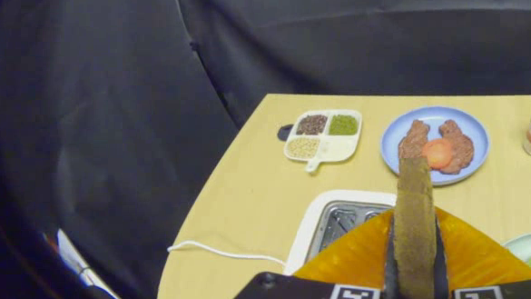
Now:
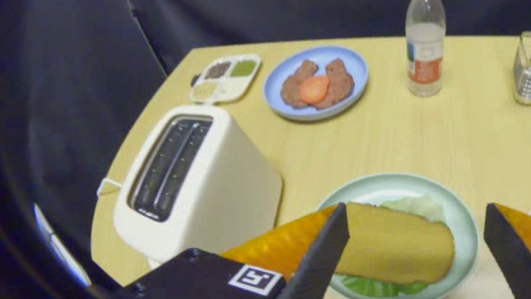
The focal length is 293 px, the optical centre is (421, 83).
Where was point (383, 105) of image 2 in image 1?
[505, 167]
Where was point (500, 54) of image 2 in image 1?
out of view
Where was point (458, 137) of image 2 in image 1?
out of view
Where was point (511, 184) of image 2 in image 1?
out of view
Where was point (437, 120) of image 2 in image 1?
out of view
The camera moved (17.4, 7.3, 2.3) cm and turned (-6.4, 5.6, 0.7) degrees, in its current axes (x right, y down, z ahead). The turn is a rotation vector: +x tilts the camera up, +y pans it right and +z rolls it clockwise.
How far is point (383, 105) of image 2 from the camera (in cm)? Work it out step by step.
In image 1: (505, 167)
Lens distortion: too large to triangulate
Estimated depth ≈ 51.0 cm
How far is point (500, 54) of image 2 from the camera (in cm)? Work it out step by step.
In image 1: out of view, so can't triangulate
Estimated depth ≈ 62.7 cm
